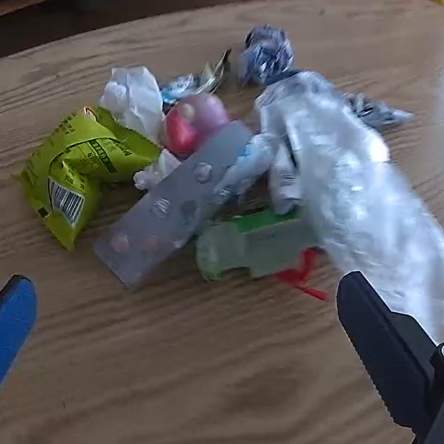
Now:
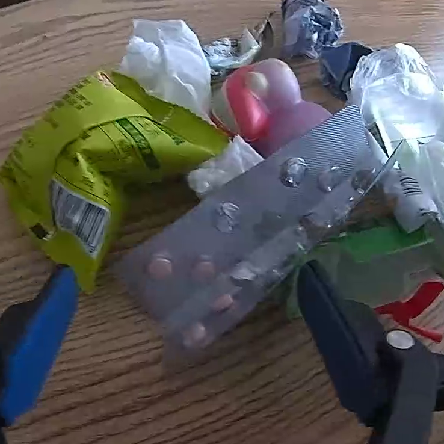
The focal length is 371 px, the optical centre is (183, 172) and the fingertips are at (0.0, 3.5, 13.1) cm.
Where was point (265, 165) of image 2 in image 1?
[180, 169]
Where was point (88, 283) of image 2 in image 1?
[69, 244]
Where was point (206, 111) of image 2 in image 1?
[153, 133]
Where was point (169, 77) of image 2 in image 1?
[129, 110]
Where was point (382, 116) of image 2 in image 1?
[296, 128]
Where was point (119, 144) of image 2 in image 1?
[88, 156]
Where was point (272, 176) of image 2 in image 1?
[188, 176]
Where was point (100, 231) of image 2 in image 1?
[77, 210]
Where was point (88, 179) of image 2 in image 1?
[69, 177]
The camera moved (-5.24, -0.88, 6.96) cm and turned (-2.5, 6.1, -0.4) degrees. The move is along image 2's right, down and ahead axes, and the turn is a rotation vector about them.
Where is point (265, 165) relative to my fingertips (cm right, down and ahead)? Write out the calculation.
Same point in image 1: (180, 169)
Lens distortion: small
Without the rotation = (180, 169) rotated by (2.5, -6.1, 0.4) degrees = (140, 153)
Disparity in x = 140 - 265 = -125 px
Pixels from centre = 140 - 183 = -43 px
Depth = (focal length · move right - pixels from centre · move ahead) / disparity = (371 · (-5.24) - (-43) · 6.96) / (-125) = (-1944.04 - (-299.28)) / (-125) = -1644.76 / (-125) = 13.2 cm
Right of the camera = (x - centre x) · depth / focal length = (265 - 183) · 13.2 / 371 = 2.9 cm
Down from the camera = (y - centre y) · depth / focal length = (165 - 172) · 13.2 / 371 = -0.2 cm
Offset = (right, down, depth) - fingertips = (2.9, -0.2, 13.2) - (0.0, 3.5, 13.1) = (2.9, -3.7, 0.1) cm
If I closed now, would that point be between the fingertips? no
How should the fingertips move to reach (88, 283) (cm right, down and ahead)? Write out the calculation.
Same point in image 1: (69, 244)
Lens distortion: small
Without the rotation = (69, 244) rotated by (2.5, -6.1, 0.4) degrees = (25, 229)
Disparity in x = 25 - 88 = -63 px
Pixels from centre = 25 - 183 = -158 px
Depth = (focal length · move right - pixels from centre · move ahead) / disparity = (371 · (-5.24) - (-158) · 6.96) / (-63) = (-1944.04 - (-1099.68)) / (-63) = -844.36 / (-63) = 13.4 cm
Right of the camera ≈ -3.6 cm
Down from the camera ≈ 4.2 cm
Offset = (right, down, depth) - fingertips = (-3.6, 4.2, 13.4) - (0.0, 3.5, 13.1) = (-3.6, 0.7, 0.3) cm
If I closed now, would that point be between the fingertips? maybe
